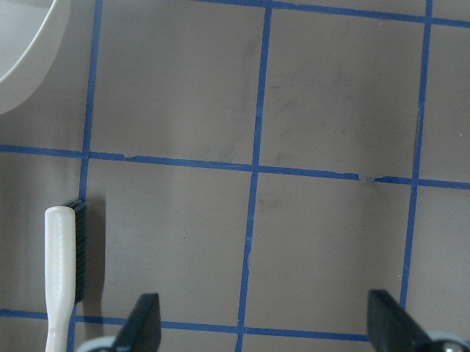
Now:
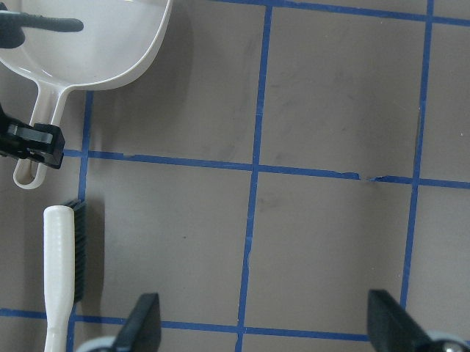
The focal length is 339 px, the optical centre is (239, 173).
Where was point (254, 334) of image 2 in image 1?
[254, 335]
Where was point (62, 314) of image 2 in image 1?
[63, 315]
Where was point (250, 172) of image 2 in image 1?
[250, 173]
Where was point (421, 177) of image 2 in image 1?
[420, 177]
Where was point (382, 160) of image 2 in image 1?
[381, 160]
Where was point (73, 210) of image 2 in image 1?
[74, 210]
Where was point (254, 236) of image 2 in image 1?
[254, 237]
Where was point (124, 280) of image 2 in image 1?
[124, 280]
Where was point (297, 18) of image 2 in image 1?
[296, 20]
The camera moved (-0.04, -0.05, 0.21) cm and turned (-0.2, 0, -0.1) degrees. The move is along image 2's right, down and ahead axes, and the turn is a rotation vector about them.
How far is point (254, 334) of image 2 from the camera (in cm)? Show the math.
In image 1: (254, 335)
Lens distortion: small
With the camera's turn undone = (254, 335) rotated by (0.2, 0, 0.1) degrees = (254, 334)
Parallax in x = 254 − 254 = 0 px, too small to triangulate
Depth by eye ≈ 49.7 cm
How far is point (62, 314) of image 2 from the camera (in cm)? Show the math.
In image 1: (63, 315)
Lens distortion: small
With the camera's turn undone = (63, 315) rotated by (0.2, 0, 0.1) degrees = (63, 313)
Parallax in x = 63 − 62 = 1 px, too small to triangulate
Depth by eye ≈ 43.6 cm
